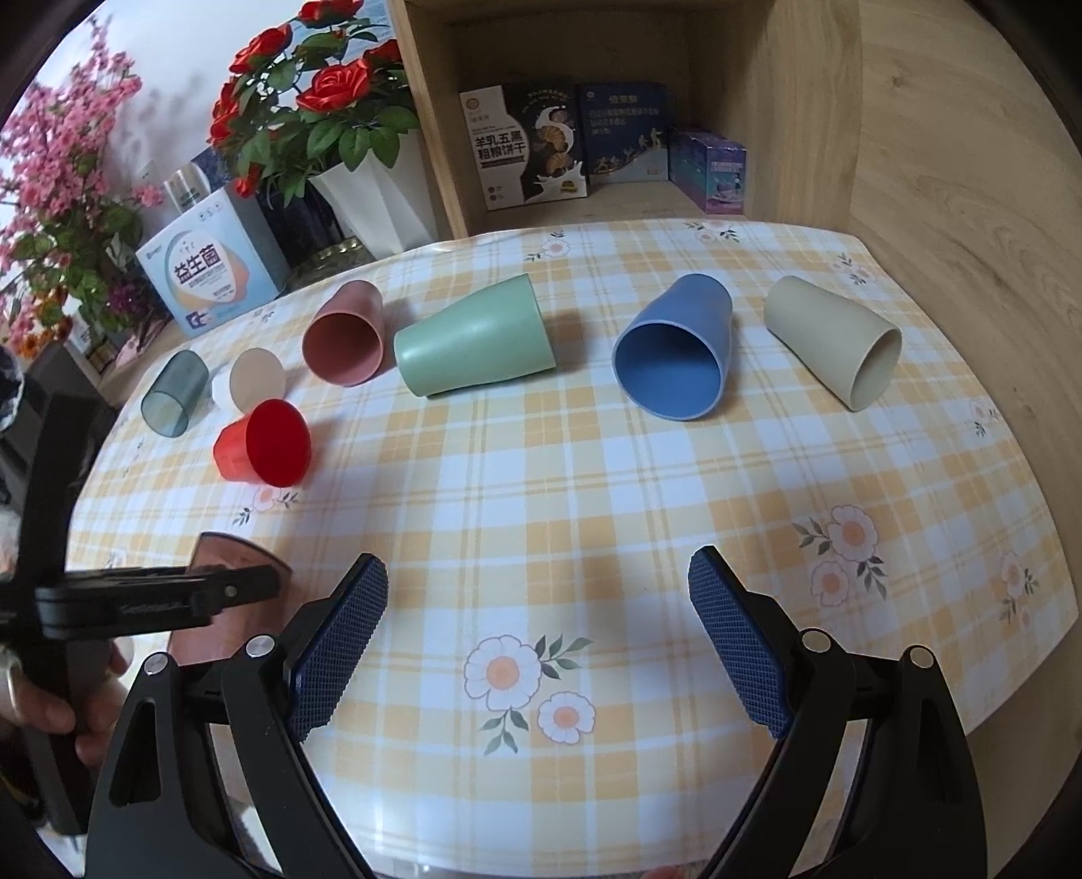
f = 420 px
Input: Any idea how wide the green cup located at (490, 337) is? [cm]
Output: about 6.0 cm
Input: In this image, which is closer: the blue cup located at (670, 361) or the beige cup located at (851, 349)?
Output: the beige cup
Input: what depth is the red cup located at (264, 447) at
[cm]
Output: about 25.0 cm
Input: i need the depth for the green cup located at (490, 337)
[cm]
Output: about 26.2 cm
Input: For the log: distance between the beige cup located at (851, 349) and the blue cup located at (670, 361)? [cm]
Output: about 13.0 cm
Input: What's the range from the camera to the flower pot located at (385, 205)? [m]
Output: about 0.419 m
